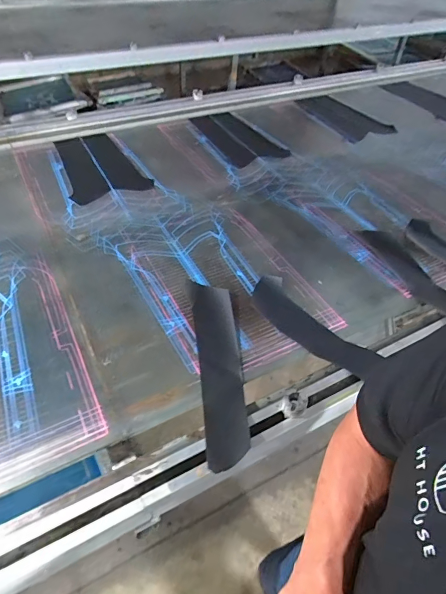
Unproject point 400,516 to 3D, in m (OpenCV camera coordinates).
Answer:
(0.118, 0.147, 0.262)

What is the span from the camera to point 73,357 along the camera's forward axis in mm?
698

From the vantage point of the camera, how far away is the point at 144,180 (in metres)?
1.108

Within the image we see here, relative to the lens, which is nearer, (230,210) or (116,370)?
(116,370)

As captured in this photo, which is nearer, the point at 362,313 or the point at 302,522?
the point at 362,313

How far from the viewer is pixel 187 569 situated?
1057 mm

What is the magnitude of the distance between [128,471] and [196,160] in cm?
90.3

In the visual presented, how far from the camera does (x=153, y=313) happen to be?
78.2cm

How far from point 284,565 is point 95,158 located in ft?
3.729

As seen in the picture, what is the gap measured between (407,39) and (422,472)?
2559mm

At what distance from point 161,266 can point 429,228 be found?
66.8 centimetres

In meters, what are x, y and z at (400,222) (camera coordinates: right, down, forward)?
(0.450, -0.189, 0.997)

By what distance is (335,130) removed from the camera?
1334mm

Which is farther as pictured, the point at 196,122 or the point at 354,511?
the point at 196,122

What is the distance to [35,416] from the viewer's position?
2.048 feet

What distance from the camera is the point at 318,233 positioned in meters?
0.988

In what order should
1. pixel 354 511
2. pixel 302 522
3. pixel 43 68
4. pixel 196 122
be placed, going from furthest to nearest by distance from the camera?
pixel 43 68
pixel 196 122
pixel 302 522
pixel 354 511

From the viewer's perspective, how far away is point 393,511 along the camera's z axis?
27.2cm

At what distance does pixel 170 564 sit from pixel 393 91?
5.774 ft

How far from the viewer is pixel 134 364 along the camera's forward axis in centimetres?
70.0

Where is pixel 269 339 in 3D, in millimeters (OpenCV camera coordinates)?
(89, 81, 742)

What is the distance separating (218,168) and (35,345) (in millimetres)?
728

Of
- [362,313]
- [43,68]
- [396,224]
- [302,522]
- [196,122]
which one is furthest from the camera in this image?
[43,68]
